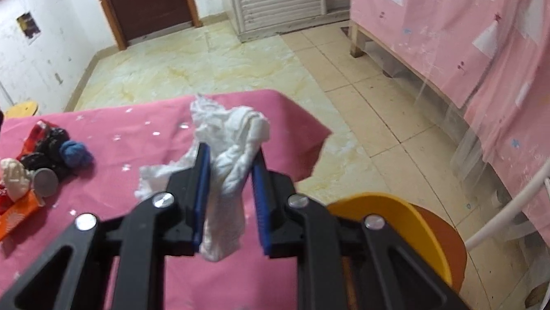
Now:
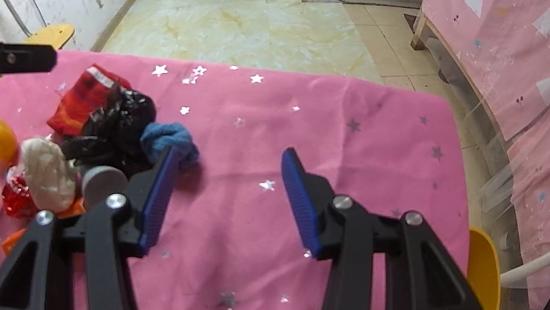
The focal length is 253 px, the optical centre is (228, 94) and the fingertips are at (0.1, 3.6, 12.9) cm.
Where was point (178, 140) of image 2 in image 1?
[75, 147]
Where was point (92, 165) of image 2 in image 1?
[37, 168]
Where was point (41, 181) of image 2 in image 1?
[10, 176]
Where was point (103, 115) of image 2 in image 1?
[42, 142]
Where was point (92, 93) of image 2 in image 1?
[39, 135]
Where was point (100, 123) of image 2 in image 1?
[40, 146]
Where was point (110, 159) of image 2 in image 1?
[46, 165]
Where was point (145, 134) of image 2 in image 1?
[61, 147]
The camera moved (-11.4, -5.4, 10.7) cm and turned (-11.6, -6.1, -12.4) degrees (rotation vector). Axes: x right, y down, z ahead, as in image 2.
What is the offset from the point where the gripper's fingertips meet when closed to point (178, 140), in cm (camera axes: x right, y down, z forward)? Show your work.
In image 1: (75, 147)
Lens distortion: large, but it mostly cancels out here
With the camera's turn undone = (75, 147) rotated by (11.6, 6.1, 12.4) degrees = (109, 65)
Disparity in y = 65 − 140 = -75 px
Pixels from centre = 65 − 94 = -29 px
Depth = (focal length × move down − pixels from centre × move ahead) / disparity = (253 × (-5.4) − (-29) × 10.7) / (-75) = (-1366.2 − (-310.3)) / (-75) = -1055.9 / (-75) = 14.1 cm
Right of the camera ≈ -2.9 cm
Down from the camera ≈ 2.7 cm
Offset = (right, down, depth) − fingertips = (-2.9, 2.7, 14.1) − (0.1, 3.6, 12.9) = (-3.0, -0.9, 1.2) cm
Would the fingertips close on that exact spot? maybe
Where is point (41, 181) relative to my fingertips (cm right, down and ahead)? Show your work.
In image 1: (10, 176)
Lens distortion: large, but it mostly cancels out here
With the camera's turn undone = (10, 176) rotated by (11.6, 6.1, 12.4) degrees = (52, 78)
Disparity in y = 78 − 181 = -103 px
Pixels from centre = 78 − 94 = -16 px
Depth = (focal length × move down − pixels from centre × move ahead) / disparity = (253 × (-5.4) − (-16) × 10.7) / (-103) = (-1366.2 − (-171.2)) / (-103) = -1195 / (-103) = 11.6 cm
Right of the camera ≈ -11.4 cm
Down from the camera ≈ 5.4 cm
Offset = (right, down, depth) − fingertips = (-11.4, 5.4, 11.6) − (0.1, 3.6, 12.9) = (-11.5, 1.8, -1.3) cm
Would the fingertips close on that exact spot? no
